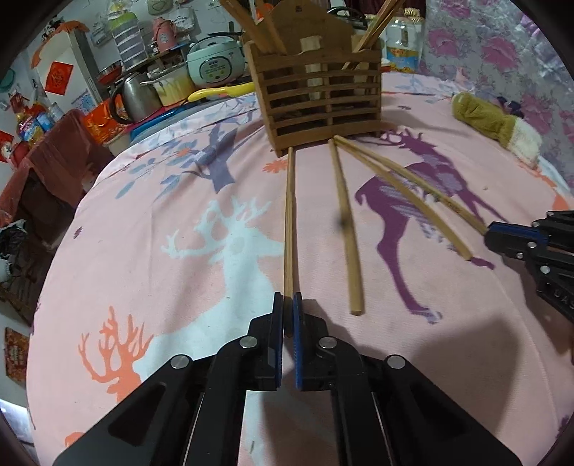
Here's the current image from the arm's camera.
does the slatted wooden utensil holder at (319, 100) sit closer to the lens than the spot at (294, 312) does
True or false?
false
Determine the distance from the slatted wooden utensil holder at (319, 100) to the pink sheet at (144, 222).
That's roughly 231 mm.
From where this photo was taken, how far away is the pink sheet at (144, 222)?
About 202 mm.
I'm checking: the spot at (334, 206) further than 400 mm from the camera? True or false?
false
Of the spot at (406, 219) and the spot at (201, 190), is the latter farther from the camera? True or false?
true
Work out how far the spot at (250, 267) is from the camera's viewpoint.
Roughly 149 mm.
